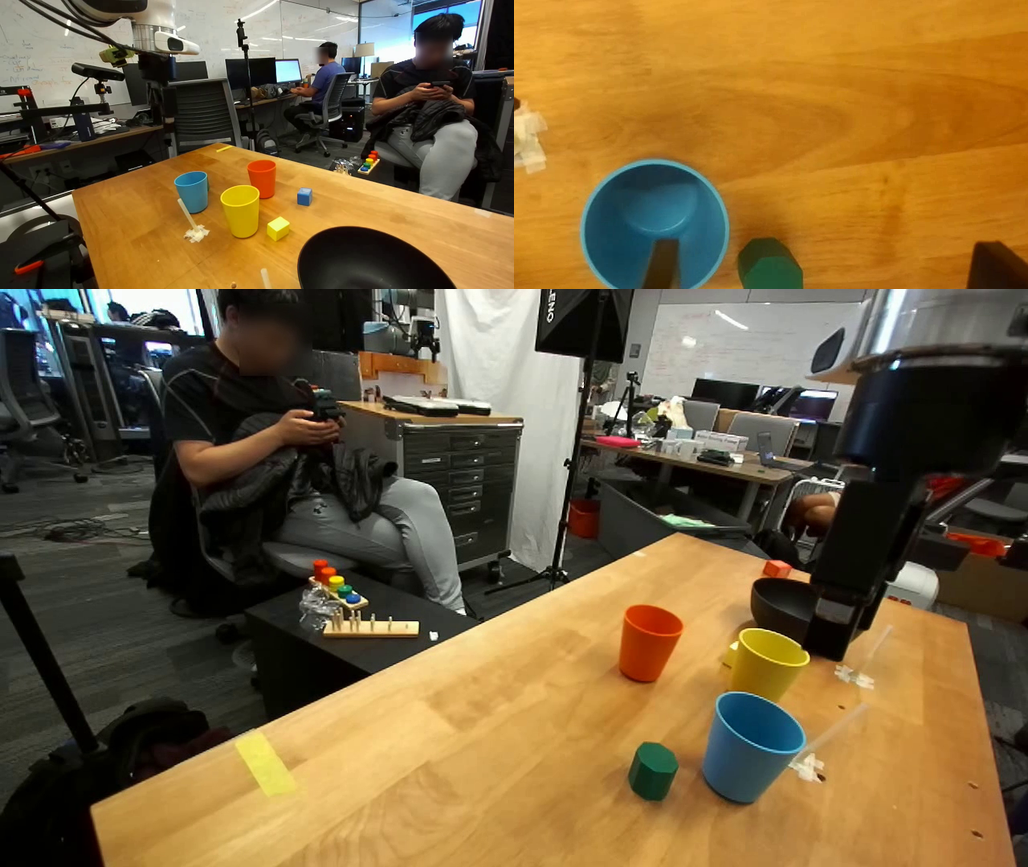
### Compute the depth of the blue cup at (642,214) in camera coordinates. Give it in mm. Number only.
353

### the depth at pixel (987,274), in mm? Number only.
152

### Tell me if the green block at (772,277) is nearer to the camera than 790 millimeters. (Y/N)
Y

